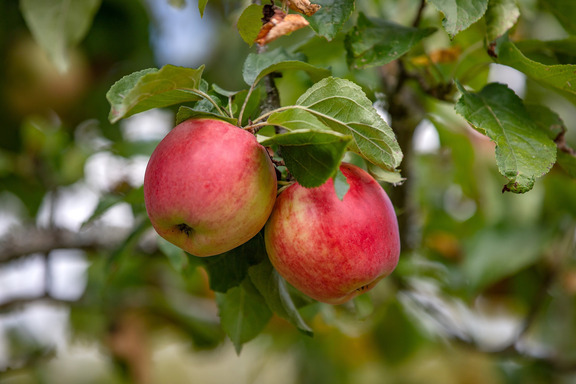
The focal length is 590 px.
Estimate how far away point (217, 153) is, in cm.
28.9
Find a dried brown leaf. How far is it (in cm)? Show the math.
Pixel: (280, 27)
Edges: (254, 40), (303, 17)
Size in pixels = sqrt((303 - 254)^2 + (40 - 17)^2) = 54 px
Actual size ≈ 3.1 cm
Distance = focal length * actual size / size in pixels = 590 * 3.1 / 54 = 33.9 cm
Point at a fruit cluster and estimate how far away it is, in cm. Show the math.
Pixel: (244, 200)
Edges: (149, 162), (396, 262)
Size in pixels = sqrt((396 - 149)^2 + (262 - 162)^2) = 266 px
Actual size ≈ 13.7 cm
Distance = focal length * actual size / size in pixels = 590 * 13.7 / 266 = 30.4 cm
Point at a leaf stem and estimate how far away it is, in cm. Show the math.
Pixel: (208, 98)
Edges: (178, 88), (231, 116)
Size in pixels = sqrt((231 - 178)^2 + (116 - 88)^2) = 60 px
Actual size ≈ 3.1 cm
Distance = focal length * actual size / size in pixels = 590 * 3.1 / 60 = 30.5 cm
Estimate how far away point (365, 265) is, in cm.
30.9
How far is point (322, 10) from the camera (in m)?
0.327
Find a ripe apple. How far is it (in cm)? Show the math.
Pixel: (333, 238)
Edges: (269, 255), (397, 220)
Size in pixels = sqrt((397 - 269)^2 + (255 - 220)^2) = 133 px
Actual size ≈ 6.9 cm
Distance = focal length * actual size / size in pixels = 590 * 6.9 / 133 = 30.6 cm
